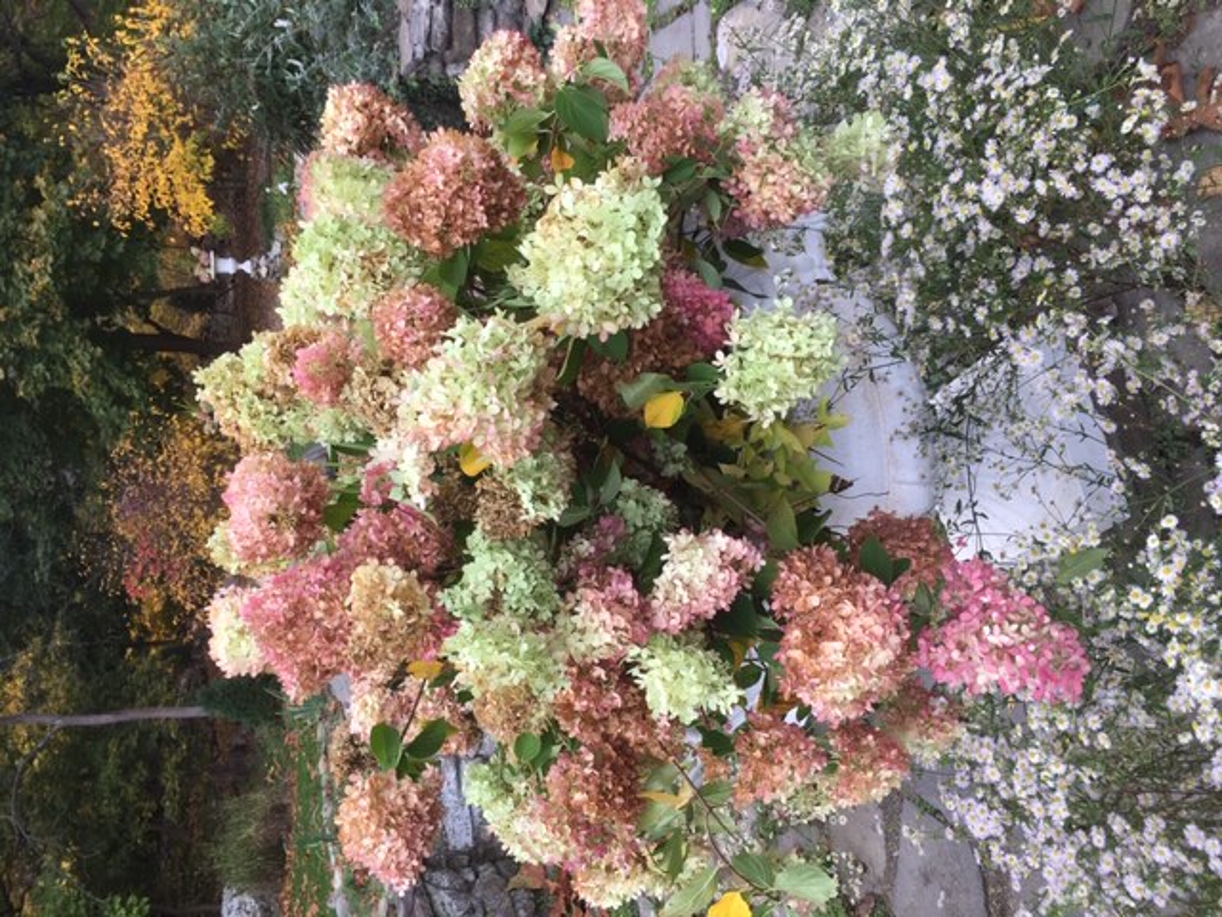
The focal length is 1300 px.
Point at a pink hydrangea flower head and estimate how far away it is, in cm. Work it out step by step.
Location: (837, 635)
Edge pixels: (810, 549), (863, 713)
Span in the image = √((863 - 810)² + (713 - 549)²) = 172 px
Actual span ≈ 16.7 cm
Depth = focal length · actual span / span in the image = 1300 · 16.7 / 172 = 126.2 cm
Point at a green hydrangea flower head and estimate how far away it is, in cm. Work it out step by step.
Location: (598, 255)
Edge pixels: (564, 333), (636, 163)
Span in the image = √((636 - 564)² + (333 - 163)²) = 185 px
Actual span ≈ 17.3 cm
Depth = focal length · actual span / span in the image = 1300 · 17.3 / 185 = 121.6 cm
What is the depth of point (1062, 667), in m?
1.264
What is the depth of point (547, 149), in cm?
134.9
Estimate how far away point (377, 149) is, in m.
1.430
